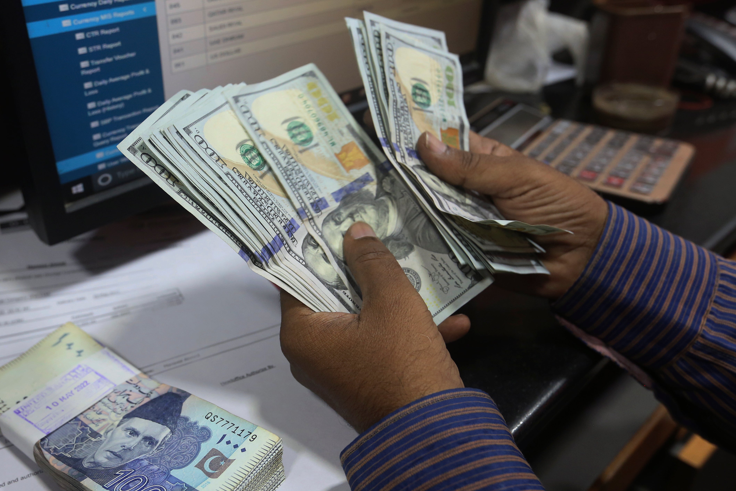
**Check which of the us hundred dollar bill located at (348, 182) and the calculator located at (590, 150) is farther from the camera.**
The calculator.

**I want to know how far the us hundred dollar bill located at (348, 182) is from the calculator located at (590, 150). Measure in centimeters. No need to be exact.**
About 25cm.

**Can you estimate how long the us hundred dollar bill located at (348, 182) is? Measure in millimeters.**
About 150mm.

